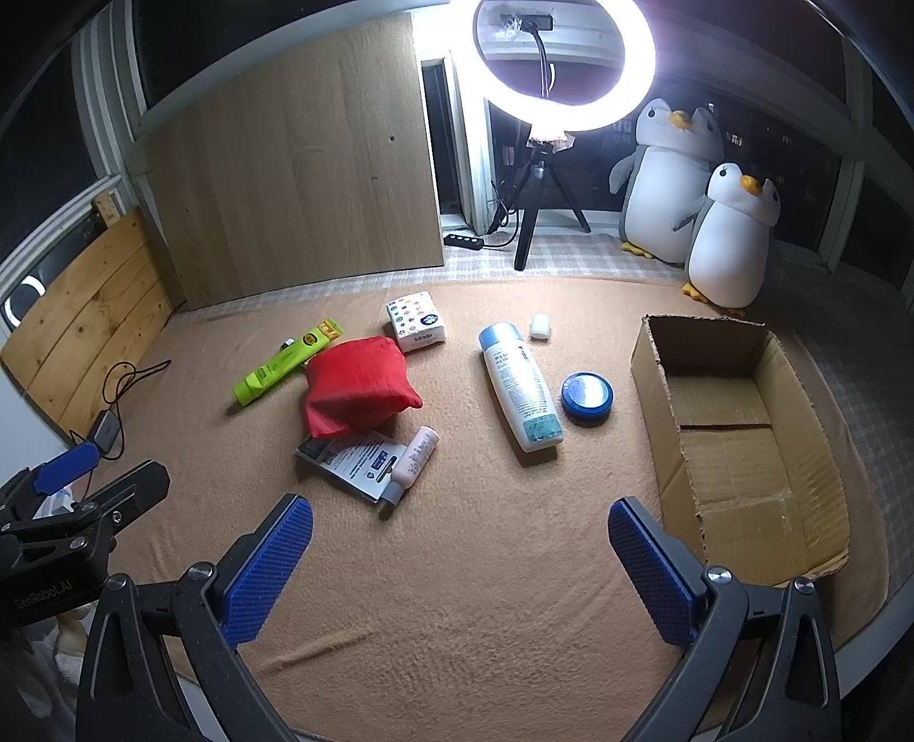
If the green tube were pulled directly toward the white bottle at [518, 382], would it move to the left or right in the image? right
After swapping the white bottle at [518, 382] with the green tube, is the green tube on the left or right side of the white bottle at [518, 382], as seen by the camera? right
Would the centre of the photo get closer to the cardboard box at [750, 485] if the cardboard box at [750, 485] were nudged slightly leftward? yes
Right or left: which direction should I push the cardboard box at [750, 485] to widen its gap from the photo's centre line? right
